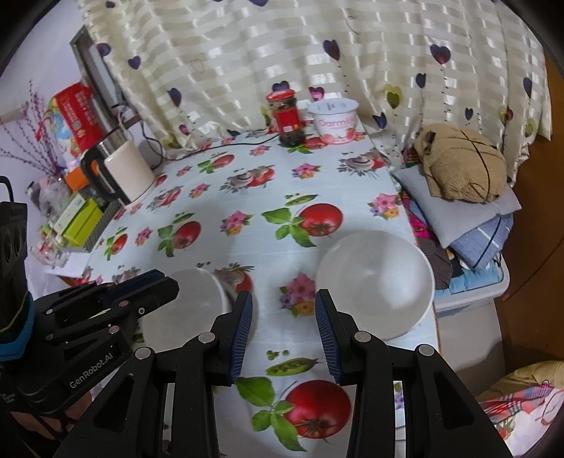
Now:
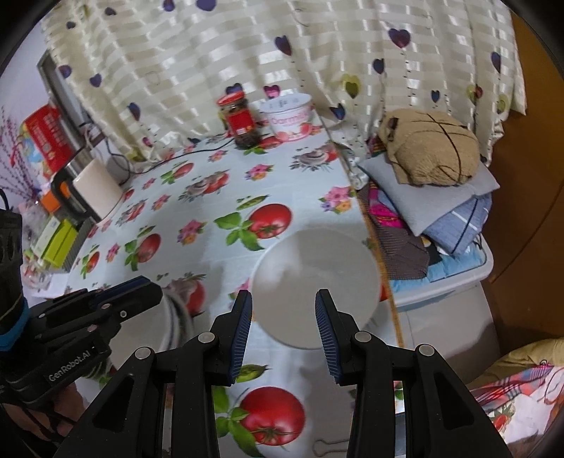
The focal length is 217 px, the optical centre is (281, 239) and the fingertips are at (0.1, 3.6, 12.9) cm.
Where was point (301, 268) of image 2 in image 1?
[352, 269]
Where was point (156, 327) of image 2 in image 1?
[200, 316]
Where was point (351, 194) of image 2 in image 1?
[398, 202]
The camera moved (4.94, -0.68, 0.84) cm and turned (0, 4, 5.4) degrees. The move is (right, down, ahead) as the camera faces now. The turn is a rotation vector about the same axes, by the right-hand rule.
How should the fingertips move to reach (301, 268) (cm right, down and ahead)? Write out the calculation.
Same point in image 1: (352, 269)
Lens distortion: too large to triangulate
Estimated depth ≈ 19.7 cm
Right of the camera = (x - centre x) * depth / focal length = (301 - 281) * 19.7 / 217 = 1.8 cm
Down from the camera = (y - centre y) * depth / focal length = (268 - 239) * 19.7 / 217 = 2.6 cm
Offset = (right, down, depth) - fingertips = (1.8, 2.6, 19.7) - (0.1, 3.6, 12.9) = (1.7, -1.0, 6.8) cm
Would the fingertips close on that exact spot? no
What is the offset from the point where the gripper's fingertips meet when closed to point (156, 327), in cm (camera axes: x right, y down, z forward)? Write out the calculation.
Same point in image 1: (200, 316)
Lens distortion: too large to triangulate
Estimated depth ≈ 17.3 cm
Right of the camera ≈ -12.1 cm
Down from the camera ≈ 8.6 cm
Offset = (right, down, depth) - fingertips = (-12.1, 8.6, 17.3) - (0.1, 3.6, 12.9) = (-12.2, 5.0, 4.4) cm
Would the fingertips close on that exact spot? no
